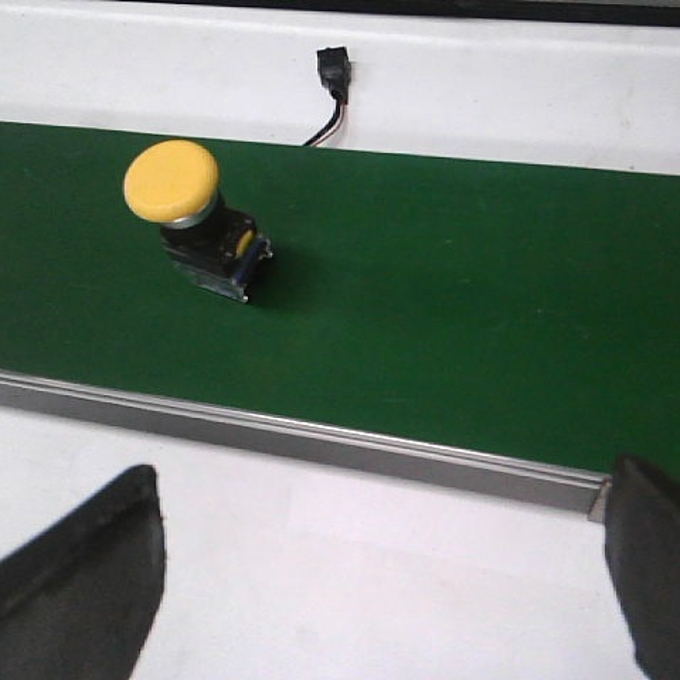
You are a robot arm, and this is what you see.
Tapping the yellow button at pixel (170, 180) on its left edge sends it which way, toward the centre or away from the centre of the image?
Toward the centre
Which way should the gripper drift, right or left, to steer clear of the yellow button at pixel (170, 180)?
Right
